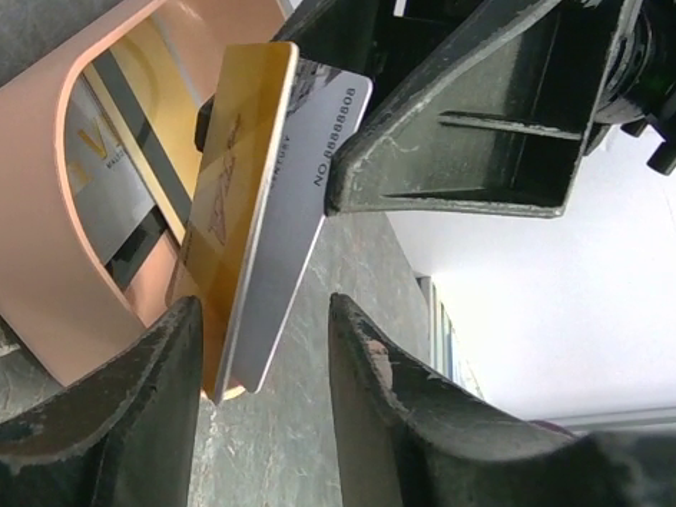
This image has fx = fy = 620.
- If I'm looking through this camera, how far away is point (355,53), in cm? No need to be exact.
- 21 cm
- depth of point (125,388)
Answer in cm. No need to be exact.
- 9 cm
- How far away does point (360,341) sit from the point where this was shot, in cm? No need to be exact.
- 11 cm
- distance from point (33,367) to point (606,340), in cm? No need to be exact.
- 66 cm
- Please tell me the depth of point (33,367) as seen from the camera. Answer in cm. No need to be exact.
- 16 cm
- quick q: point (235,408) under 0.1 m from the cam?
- no
